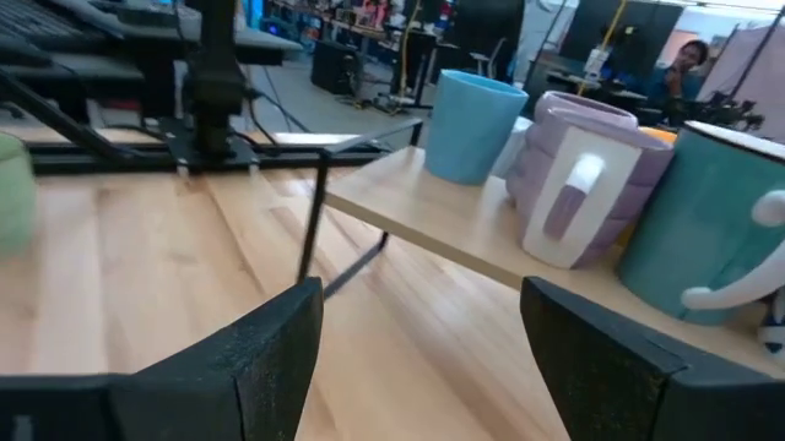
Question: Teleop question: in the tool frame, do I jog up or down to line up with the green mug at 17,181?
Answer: Down

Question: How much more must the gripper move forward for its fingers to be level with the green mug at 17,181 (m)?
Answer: Roughly 0.254 m

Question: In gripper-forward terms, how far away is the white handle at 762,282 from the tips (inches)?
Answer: Roughly 4.0 in

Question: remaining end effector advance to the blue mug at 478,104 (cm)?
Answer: Roughly 28.4 cm

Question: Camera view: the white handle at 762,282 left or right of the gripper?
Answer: Right

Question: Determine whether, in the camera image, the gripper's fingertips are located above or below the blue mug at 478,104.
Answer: Below

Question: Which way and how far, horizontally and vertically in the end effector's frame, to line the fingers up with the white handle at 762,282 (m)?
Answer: Right: 0.200 m / down: 0.054 m

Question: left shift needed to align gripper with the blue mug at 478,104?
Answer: No

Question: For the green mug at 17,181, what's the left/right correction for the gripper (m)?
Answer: Left: 0.351 m

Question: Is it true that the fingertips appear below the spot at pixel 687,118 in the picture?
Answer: Yes

